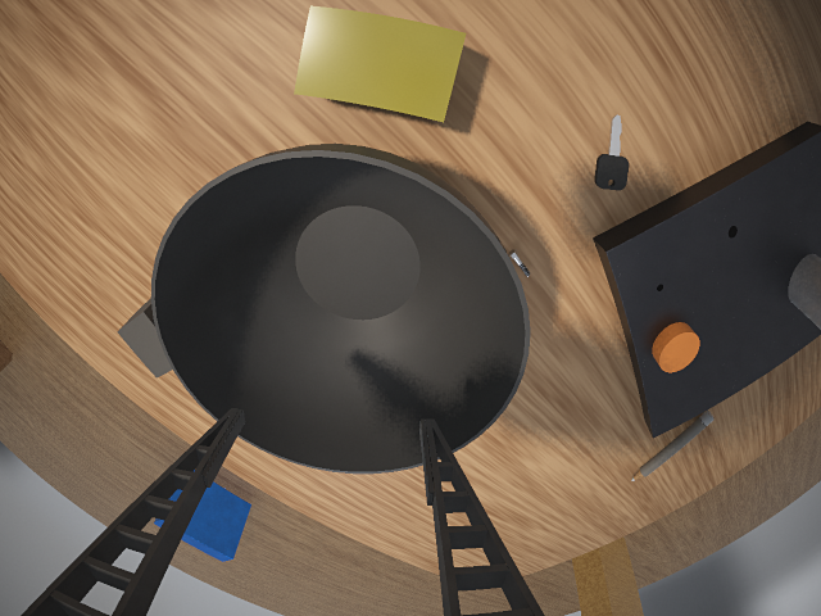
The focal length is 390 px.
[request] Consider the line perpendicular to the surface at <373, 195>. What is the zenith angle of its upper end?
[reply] ~39 deg
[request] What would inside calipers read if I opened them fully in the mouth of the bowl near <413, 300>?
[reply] ~14.8 centimetres
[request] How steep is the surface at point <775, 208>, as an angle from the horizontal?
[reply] ~0 deg
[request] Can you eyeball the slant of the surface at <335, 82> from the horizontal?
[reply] ~0 deg
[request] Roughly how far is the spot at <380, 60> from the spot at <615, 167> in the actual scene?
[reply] ~12.7 centimetres
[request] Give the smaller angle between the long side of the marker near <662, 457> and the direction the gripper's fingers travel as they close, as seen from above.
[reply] ~64 deg
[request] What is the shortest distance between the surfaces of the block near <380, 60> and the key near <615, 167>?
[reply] ~8.3 centimetres
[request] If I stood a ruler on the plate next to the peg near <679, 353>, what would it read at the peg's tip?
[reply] ~1.1 centimetres
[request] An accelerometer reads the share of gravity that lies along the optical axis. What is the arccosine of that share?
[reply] ~32 deg
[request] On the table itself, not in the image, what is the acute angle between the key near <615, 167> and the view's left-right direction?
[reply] ~89 deg
